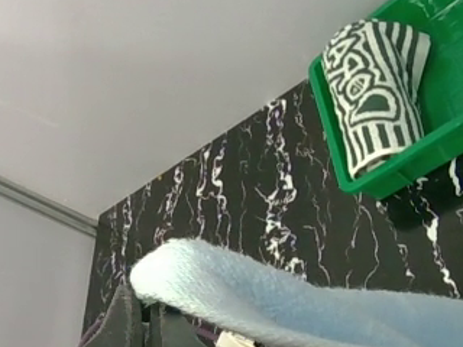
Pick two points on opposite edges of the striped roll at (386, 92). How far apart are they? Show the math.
Physical span ≈ 10.3 cm
Opposite edges: (334, 106), (419, 84)
Span in pixels = √((419 - 334)² + (106 - 84)²) = 88 px
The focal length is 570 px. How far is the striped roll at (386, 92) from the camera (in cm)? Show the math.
Distance from the camera = focal length · physical span / span in pixels = 570 · 10.3 / 88 = 66.7 cm
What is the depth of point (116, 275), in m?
1.117
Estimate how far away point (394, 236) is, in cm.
65.5
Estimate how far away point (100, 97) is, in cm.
96.2
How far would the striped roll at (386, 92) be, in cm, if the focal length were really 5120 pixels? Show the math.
Distance from the camera = focal length · physical span / span in pixels = 5120 · 10.3 / 88 = 599.3 cm
